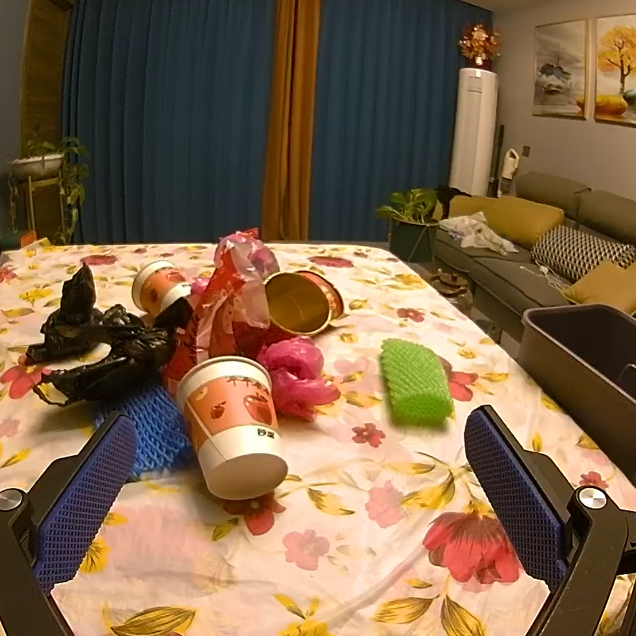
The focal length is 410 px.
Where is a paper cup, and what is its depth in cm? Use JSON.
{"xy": [234, 422], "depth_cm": 24.3}
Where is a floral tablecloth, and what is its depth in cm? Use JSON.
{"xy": [305, 580], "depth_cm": 19.4}
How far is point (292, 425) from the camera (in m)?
0.326
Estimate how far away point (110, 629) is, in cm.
14.5
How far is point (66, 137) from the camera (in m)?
2.697
